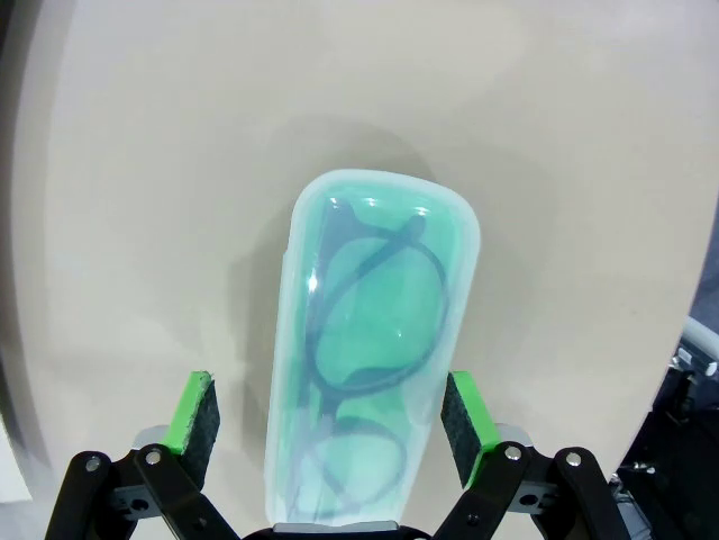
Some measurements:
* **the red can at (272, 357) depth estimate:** not in frame
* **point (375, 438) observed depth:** 6 in
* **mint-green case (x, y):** (378, 338)
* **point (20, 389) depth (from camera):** 7 in
